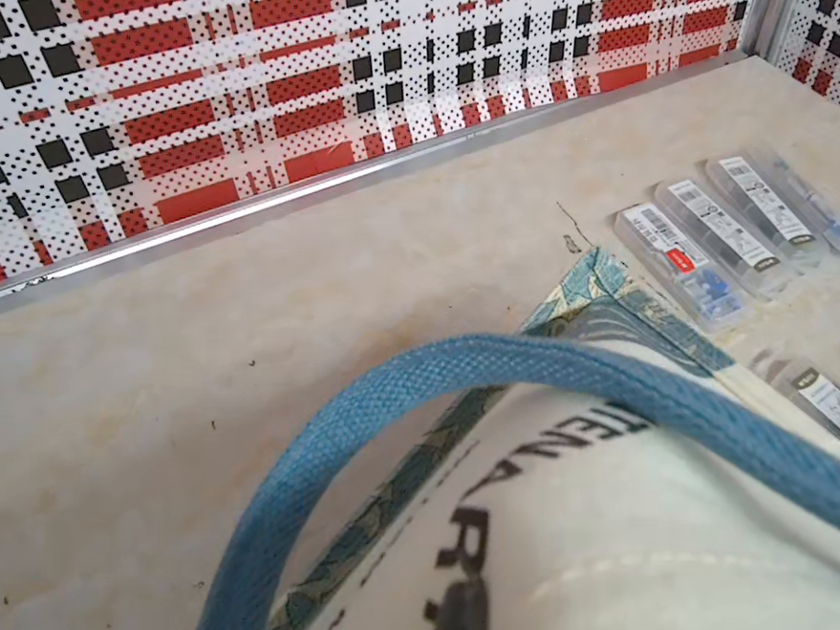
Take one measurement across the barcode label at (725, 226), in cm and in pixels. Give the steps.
True span ≈ 11.0 cm
Edge pixels: (678, 182), (769, 268)
Span in pixels = sqrt((769 - 678)^2 + (268 - 182)^2) = 125 px
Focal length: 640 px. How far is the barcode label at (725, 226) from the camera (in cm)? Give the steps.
Distance from the camera = focal length * true span / span in pixels = 640 * 11.0 / 125 = 56.3 cm
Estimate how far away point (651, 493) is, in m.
0.104
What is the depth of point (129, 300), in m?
0.497
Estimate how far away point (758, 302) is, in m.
0.507
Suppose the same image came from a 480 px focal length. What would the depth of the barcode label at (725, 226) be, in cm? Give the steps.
Distance from the camera = focal length * true span / span in pixels = 480 * 11.0 / 125 = 42.2 cm
